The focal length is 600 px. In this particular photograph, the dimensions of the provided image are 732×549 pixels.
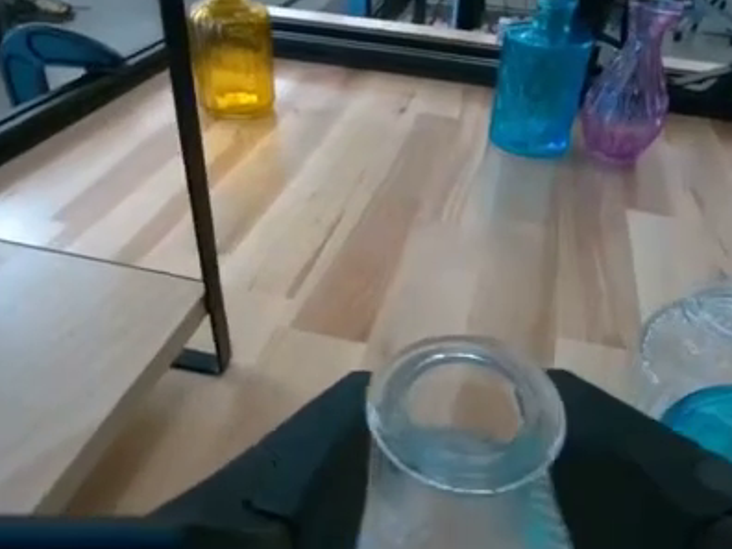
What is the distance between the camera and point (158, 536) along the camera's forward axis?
0.035m

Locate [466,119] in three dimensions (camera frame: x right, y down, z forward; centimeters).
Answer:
(8.7, -13.2, 51.1)

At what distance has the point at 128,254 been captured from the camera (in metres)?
0.341

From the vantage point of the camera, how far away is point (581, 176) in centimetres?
43.0

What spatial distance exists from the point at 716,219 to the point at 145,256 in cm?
36.0

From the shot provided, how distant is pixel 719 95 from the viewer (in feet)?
1.713

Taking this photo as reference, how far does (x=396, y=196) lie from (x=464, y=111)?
16.6 centimetres

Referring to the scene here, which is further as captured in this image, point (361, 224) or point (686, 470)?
point (361, 224)

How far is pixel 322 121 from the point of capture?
0.498 meters

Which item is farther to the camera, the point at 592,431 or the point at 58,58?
the point at 58,58

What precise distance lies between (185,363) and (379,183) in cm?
19.7

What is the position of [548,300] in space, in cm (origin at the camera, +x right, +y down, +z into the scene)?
(9.8, 1.4, 31.3)

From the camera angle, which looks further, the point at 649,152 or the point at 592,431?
the point at 649,152

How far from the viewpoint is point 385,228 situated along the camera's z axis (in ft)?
1.209

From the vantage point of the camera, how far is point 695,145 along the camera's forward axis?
482mm

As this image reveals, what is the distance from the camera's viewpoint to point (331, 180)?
41.5 centimetres

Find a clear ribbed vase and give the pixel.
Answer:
(457, 442)

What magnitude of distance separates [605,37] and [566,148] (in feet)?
0.435
